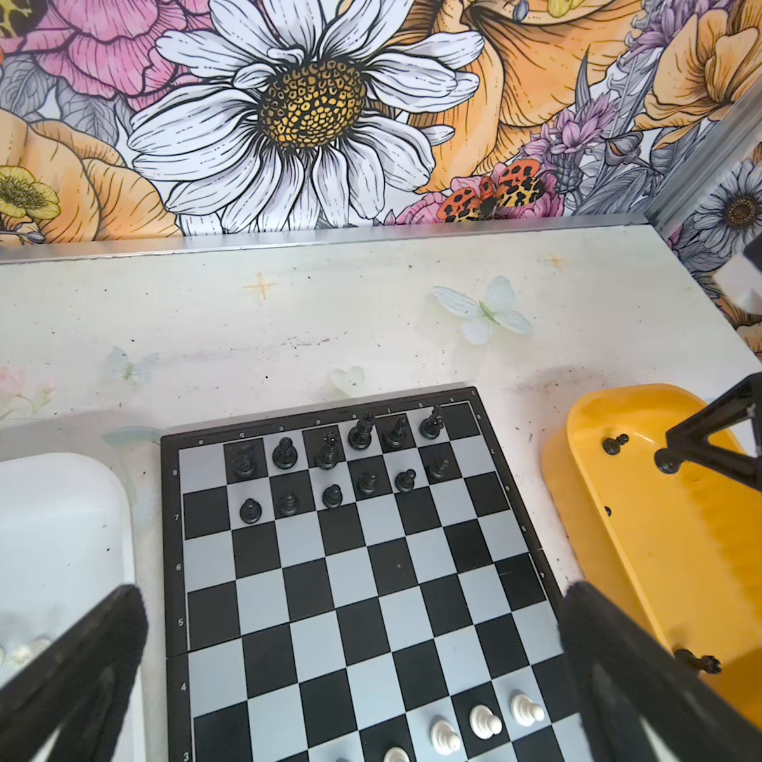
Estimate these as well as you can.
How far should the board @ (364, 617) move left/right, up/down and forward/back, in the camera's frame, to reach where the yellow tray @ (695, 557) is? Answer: 292 mm to the right / 6 mm up / 79 mm forward
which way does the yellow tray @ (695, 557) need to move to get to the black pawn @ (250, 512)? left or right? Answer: Left
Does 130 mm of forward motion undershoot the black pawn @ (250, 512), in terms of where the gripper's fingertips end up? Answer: Yes
